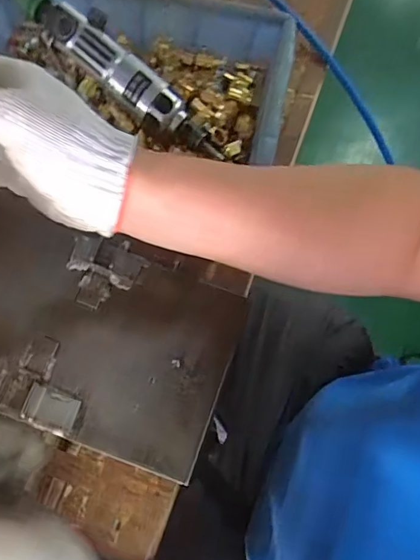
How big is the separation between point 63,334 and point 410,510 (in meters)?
0.282

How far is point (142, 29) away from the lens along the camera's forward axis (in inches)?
19.40

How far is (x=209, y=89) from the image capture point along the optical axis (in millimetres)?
470

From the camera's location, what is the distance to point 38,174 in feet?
0.911

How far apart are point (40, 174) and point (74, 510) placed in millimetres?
267

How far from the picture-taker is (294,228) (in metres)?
0.337

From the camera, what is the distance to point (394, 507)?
29.7 cm

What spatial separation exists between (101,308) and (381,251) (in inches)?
8.96

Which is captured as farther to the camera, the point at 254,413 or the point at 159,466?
the point at 254,413

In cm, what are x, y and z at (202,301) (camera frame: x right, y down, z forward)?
(-0.9, 2.1, 43.1)

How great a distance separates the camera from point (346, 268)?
0.360m

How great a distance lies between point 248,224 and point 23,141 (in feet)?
0.494

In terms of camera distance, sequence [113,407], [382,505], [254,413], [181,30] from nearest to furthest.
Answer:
[382,505] → [113,407] → [181,30] → [254,413]

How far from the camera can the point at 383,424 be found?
0.376 m

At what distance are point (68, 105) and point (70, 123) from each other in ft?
0.062

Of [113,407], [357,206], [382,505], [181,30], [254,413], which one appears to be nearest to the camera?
[382,505]

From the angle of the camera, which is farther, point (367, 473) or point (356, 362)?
point (356, 362)

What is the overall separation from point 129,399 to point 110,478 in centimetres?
6.8

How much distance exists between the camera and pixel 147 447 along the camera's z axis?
0.377 metres

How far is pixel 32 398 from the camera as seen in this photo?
1.229ft

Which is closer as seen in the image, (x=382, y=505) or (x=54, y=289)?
(x=382, y=505)

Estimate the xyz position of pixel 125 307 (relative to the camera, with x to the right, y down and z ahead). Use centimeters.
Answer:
(-7.7, 2.6, 42.0)

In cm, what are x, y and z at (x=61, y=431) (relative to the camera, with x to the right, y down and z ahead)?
(-12.2, 12.5, 37.0)
